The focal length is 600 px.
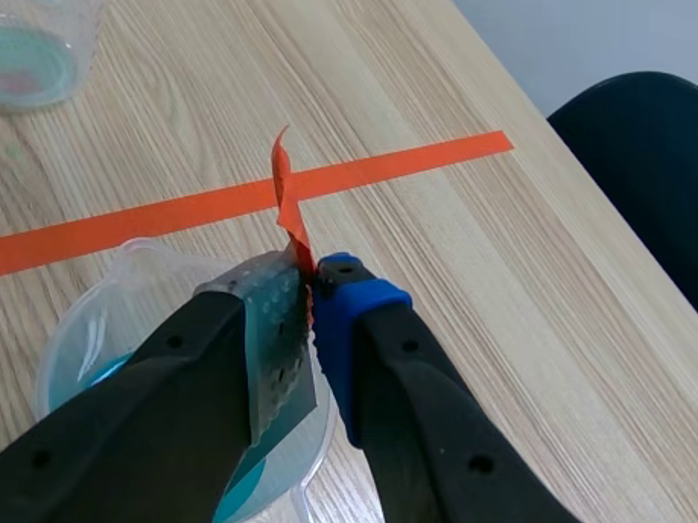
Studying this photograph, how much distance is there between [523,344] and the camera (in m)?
0.37

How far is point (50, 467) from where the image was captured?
63mm

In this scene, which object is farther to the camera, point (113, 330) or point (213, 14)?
point (213, 14)

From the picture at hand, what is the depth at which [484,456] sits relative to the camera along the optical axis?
67mm

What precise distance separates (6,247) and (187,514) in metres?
0.24

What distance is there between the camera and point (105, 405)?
73mm

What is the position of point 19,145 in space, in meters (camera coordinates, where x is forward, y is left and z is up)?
(0.307, 0.169, 0.060)

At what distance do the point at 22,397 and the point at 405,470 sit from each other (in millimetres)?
224

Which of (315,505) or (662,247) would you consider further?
(662,247)

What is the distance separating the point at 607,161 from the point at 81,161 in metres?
0.42

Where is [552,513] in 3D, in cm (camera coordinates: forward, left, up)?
(5.9, -2.1, -2.6)

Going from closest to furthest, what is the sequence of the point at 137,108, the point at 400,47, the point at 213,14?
the point at 137,108 → the point at 213,14 → the point at 400,47

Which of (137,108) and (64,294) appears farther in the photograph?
(137,108)

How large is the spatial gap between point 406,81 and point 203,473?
412mm

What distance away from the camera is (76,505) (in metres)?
0.06

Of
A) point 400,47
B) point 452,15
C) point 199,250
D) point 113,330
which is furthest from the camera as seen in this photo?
point 452,15

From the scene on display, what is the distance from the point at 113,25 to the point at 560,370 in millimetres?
354

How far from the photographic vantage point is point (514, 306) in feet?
1.25

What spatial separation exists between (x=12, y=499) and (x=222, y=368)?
0.132 ft

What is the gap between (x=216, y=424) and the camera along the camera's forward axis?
3.79 inches

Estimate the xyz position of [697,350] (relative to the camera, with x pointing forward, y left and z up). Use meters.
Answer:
(0.428, -0.257, -0.066)

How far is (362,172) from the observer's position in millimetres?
391

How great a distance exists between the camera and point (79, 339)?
0.19m
